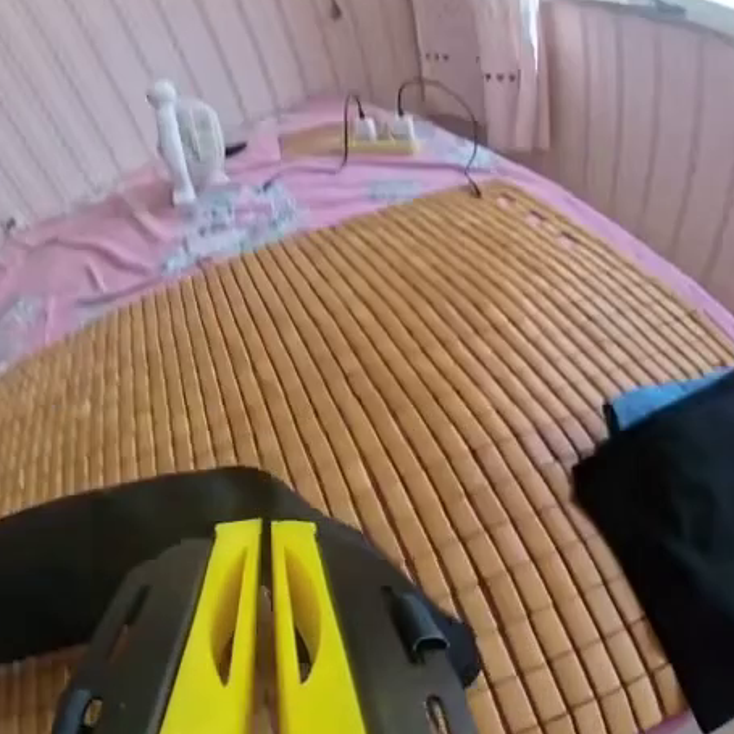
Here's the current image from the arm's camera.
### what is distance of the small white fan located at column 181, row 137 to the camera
37.1 inches

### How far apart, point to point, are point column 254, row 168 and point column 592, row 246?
32.0 inches

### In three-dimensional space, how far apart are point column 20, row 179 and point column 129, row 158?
16.0 inches

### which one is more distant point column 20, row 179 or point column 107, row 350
point column 20, row 179

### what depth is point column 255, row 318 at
24.2 inches

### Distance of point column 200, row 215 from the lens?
37.4 inches

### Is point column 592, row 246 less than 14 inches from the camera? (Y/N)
N

